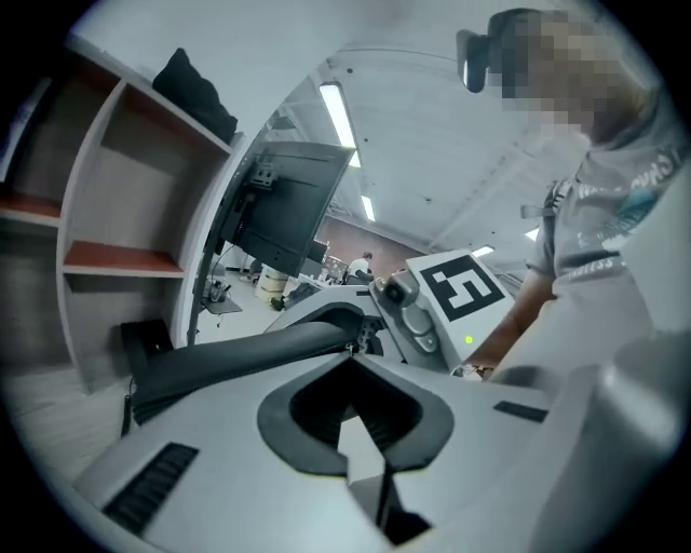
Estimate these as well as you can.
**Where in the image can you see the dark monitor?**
(286, 212)

